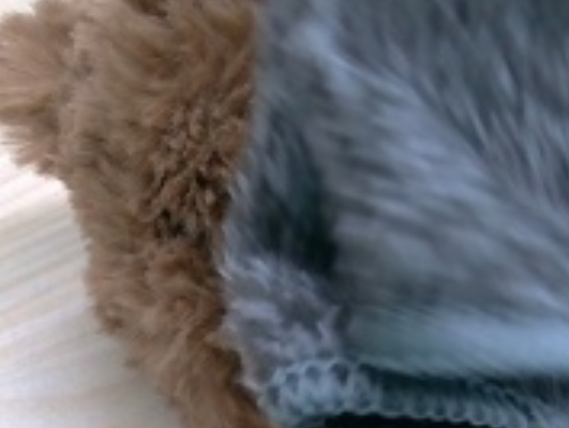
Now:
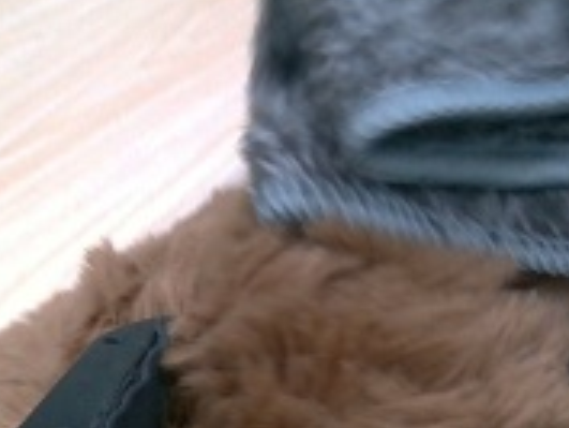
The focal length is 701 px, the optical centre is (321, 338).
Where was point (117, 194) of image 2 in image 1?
hidden
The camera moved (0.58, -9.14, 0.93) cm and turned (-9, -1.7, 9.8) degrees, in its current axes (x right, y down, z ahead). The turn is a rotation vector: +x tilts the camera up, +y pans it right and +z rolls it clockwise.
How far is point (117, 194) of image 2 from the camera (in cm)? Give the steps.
Same point in image 1: hidden, so can't triangulate
Estimated depth ≈ 26.0 cm
